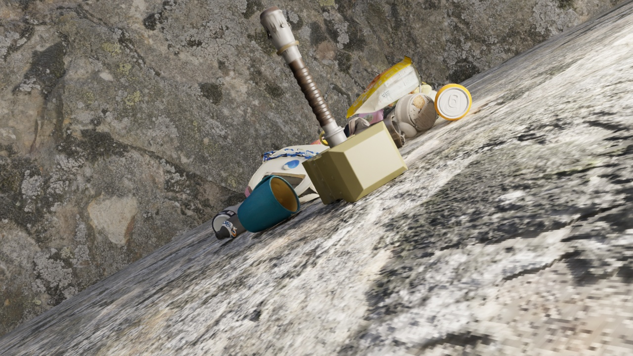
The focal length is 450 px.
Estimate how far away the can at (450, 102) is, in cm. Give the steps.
Endpoints: (434, 102), (472, 102)
Real size ~ 8.7 cm
Size in the image = 472 - 434 = 38 px
Distance from the camera = focal length * real size / size in the image = 450 * 8.7 / 38 = 103.0 cm
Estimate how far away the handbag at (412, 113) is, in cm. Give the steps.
Endpoints: (398, 127), (432, 99)
Real size ~ 12.7 cm
Size in the image = sqrt((432 - 398)**2 + (127 - 99)**2) = 44 px
Distance from the camera = focal length * real size / size in the image = 450 * 12.7 / 44 = 129.9 cm
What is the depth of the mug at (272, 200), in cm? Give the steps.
Endpoints: (239, 220), (293, 189)
Real size ~ 12.4 cm
Size in the image = sqrt((293 - 239)**2 + (220 - 189)**2) = 62 px
Distance from the camera = focal length * real size / size in the image = 450 * 12.4 / 62 = 90.0 cm
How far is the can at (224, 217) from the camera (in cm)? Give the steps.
Endpoints: (213, 229), (238, 204)
Real size ~ 9.8 cm
Size in the image = sqrt((238 - 213)**2 + (229 - 204)**2) = 35 px
Distance from the camera = focal length * real size / size in the image = 450 * 9.8 / 35 = 126.0 cm
